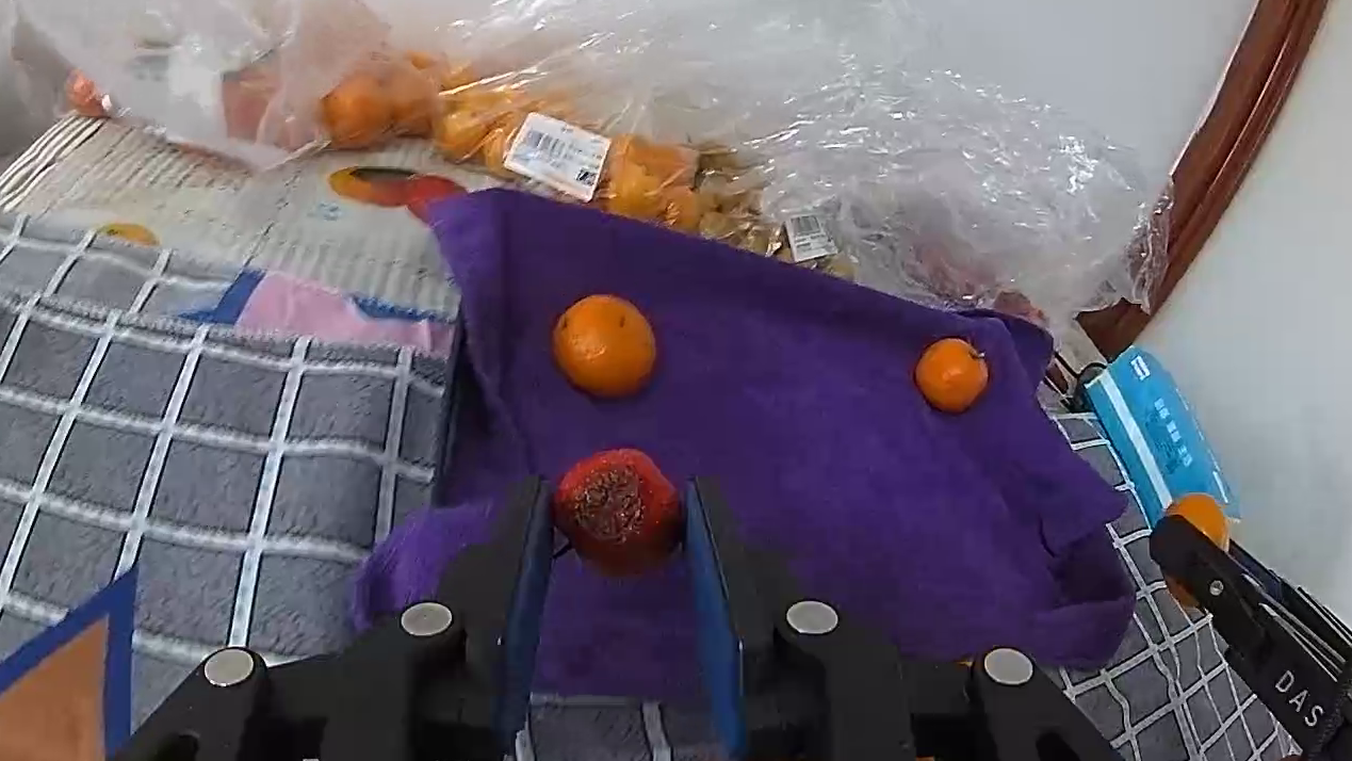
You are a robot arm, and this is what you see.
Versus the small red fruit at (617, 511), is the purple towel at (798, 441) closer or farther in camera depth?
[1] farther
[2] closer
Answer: [1] farther
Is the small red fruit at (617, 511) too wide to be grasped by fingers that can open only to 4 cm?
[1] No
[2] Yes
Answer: [1] No
